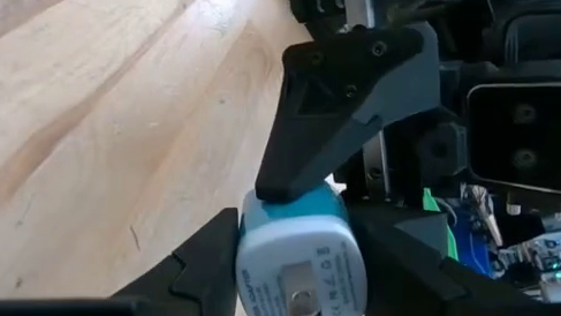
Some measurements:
Query: The blue charger block near column 303, row 277 is how far from the camera? Tell me briefly.
Result: Depth: 3.3 in.
Query: Who is nearer to the camera, pixel column 266, row 270 or pixel column 333, row 62? Tell me briefly.
Result: Closer: pixel column 266, row 270
Query: How far away from the viewer does pixel column 134, row 166 sit? Answer in a sentence.
Result: Pixel column 134, row 166 sits about 7.7 in away.
Query: Which is farther out, pixel column 201, row 200 or pixel column 404, row 301? Answer in a sentence.
Result: Pixel column 201, row 200 is deeper.
Query: Pixel column 351, row 53 is how far from the camera? Answer in a sentence.
Result: I'd say 5.5 in.
Query: Tell me the distance from the viewpoint to pixel column 422, row 72. Tell me briefly.
Result: Maybe 5.1 in.
Query: Find the distance between pixel column 333, row 62 and the blue charger block near column 303, row 277. Tell me briefly.
Result: Estimated: 3.5 in.
